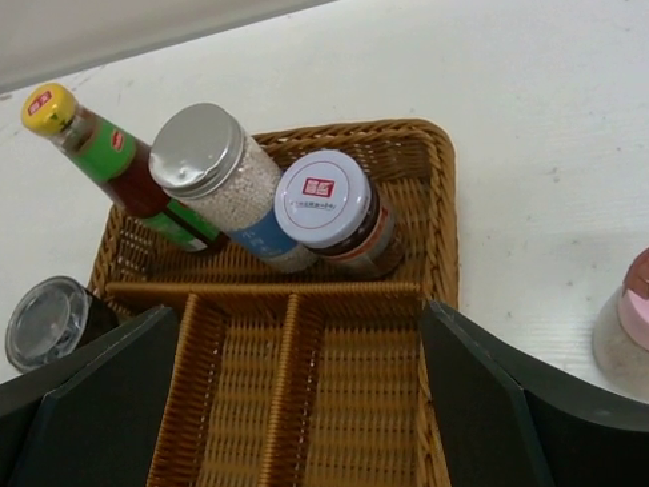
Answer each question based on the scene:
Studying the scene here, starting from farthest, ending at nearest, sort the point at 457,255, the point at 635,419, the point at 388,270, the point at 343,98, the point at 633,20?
the point at 343,98, the point at 633,20, the point at 388,270, the point at 457,255, the point at 635,419

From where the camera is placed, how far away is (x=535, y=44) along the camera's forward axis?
0.435 metres

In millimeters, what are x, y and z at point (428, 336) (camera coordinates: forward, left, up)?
(141, -28, -25)

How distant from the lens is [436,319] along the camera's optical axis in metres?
0.131

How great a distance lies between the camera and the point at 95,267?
43.0 cm

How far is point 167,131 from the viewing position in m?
0.314

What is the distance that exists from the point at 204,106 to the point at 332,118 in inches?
7.63

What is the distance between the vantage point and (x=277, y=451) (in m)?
0.317

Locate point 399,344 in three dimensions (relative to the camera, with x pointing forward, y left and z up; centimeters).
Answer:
(36.3, -5.1, -7.0)

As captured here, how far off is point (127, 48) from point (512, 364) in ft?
2.366

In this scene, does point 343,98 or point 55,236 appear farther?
point 55,236

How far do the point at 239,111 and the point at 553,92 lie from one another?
29.5 cm

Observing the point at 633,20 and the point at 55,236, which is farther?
the point at 55,236

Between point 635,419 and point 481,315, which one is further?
point 481,315

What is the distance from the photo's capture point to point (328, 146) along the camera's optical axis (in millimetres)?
399

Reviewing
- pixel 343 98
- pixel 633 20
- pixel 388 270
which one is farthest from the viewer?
pixel 343 98

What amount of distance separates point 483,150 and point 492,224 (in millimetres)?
66

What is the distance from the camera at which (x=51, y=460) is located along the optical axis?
3.11 inches

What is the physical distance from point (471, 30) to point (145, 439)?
17.84 inches

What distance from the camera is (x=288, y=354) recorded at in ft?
1.101

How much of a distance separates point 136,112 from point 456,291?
0.445 m

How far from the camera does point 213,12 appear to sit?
0.623m

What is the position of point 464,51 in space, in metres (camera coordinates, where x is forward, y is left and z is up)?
(0.460, -0.122, 0.168)
